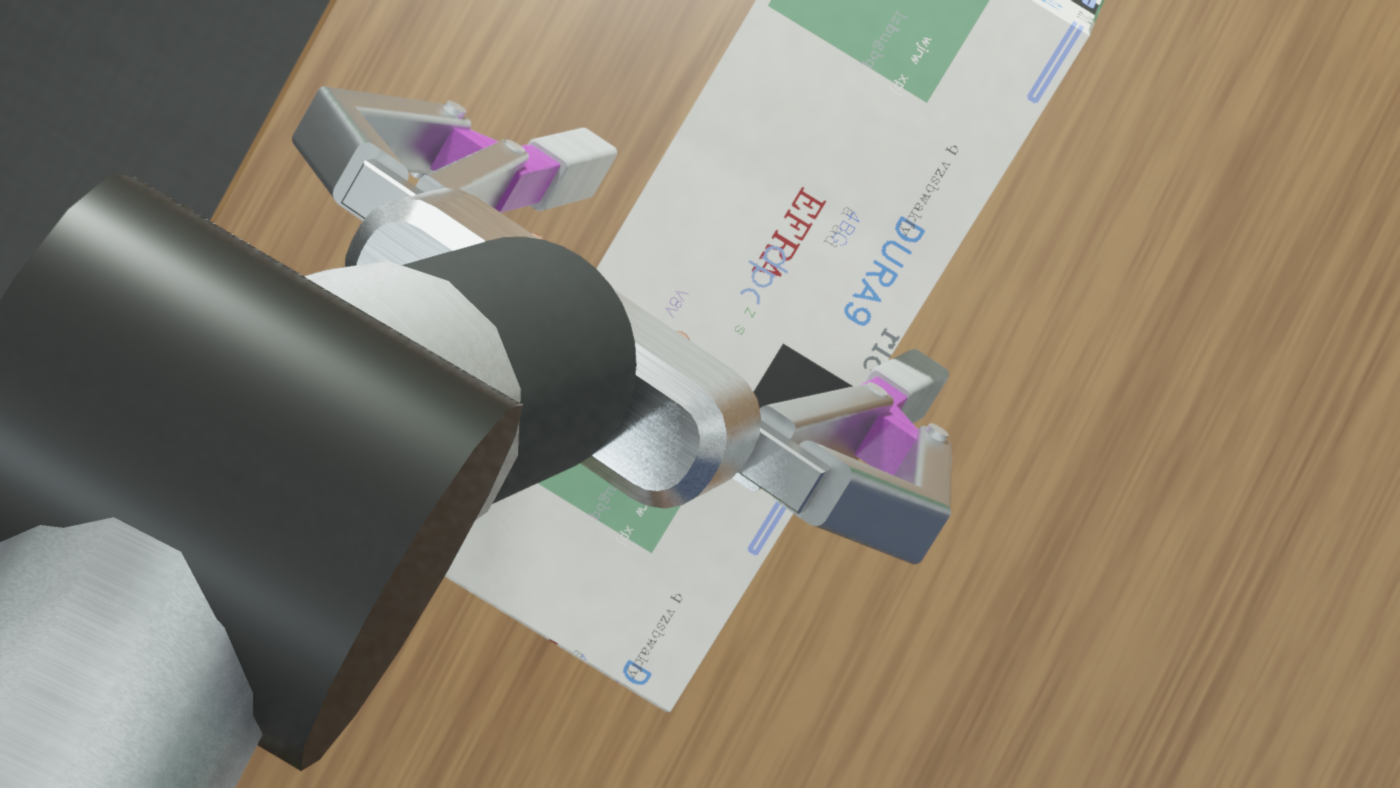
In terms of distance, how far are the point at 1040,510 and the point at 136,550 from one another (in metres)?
0.623

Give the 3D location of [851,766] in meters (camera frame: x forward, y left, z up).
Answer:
(1.209, -0.043, -0.105)

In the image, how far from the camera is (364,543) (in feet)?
2.040

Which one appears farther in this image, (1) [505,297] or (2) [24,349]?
(1) [505,297]

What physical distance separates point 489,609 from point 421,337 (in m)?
0.534

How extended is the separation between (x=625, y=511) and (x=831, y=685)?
30.3cm

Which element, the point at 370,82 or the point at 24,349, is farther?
the point at 370,82

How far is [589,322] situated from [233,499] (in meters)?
0.150

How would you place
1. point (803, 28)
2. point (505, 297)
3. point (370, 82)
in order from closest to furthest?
point (505, 297)
point (803, 28)
point (370, 82)

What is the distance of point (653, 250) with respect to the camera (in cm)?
90.6

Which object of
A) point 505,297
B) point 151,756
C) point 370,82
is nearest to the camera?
point 151,756

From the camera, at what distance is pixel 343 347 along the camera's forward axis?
0.637 metres

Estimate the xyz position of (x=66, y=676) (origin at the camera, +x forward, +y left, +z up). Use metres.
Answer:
(0.617, 0.091, -0.041)

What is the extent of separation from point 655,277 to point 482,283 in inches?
6.90

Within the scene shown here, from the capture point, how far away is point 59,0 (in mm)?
2029

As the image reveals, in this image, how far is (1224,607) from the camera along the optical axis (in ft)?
3.994

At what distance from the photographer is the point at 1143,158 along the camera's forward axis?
1239mm

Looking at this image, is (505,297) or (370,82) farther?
(370,82)

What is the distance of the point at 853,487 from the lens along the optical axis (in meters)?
0.815

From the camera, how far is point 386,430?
62.8 cm

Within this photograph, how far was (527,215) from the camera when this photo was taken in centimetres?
123.4

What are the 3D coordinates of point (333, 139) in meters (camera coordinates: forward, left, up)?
(0.843, 0.072, 0.050)

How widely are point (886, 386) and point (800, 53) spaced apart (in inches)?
2.81
